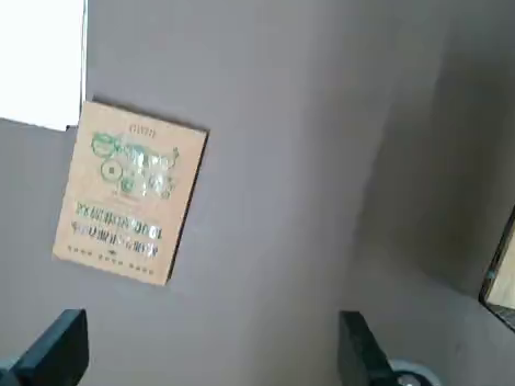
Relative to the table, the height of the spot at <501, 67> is 0.000 m.
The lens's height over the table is 0.590 m.
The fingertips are 0.446 m off the table.
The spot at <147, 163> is 0.015 m above the table.
